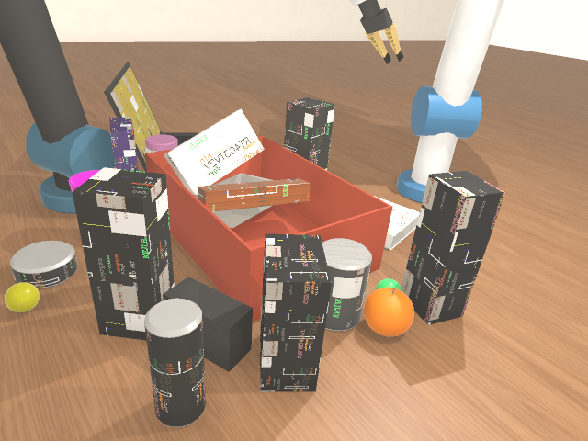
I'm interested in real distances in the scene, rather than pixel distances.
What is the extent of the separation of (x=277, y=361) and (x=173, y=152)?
434mm

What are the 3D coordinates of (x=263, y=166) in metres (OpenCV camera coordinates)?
(-0.069, -0.120, 0.956)

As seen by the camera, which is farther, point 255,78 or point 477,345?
point 255,78

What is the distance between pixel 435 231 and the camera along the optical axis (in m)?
0.574

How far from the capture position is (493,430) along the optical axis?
47.1cm

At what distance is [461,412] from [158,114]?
50.60 inches

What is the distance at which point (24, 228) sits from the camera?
759 millimetres

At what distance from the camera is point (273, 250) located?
1.521 ft

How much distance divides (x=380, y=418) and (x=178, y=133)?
99.8 centimetres

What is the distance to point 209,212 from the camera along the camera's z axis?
2.002 ft

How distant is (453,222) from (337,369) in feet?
0.770

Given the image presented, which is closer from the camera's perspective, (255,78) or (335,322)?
(335,322)

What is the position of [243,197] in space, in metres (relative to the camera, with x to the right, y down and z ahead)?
(-0.084, -0.038, 0.719)

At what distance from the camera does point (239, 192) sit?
71.2cm

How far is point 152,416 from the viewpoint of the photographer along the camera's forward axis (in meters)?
0.455

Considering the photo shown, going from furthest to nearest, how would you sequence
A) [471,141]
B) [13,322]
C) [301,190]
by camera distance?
1. [471,141]
2. [301,190]
3. [13,322]

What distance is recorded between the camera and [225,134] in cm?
78.7
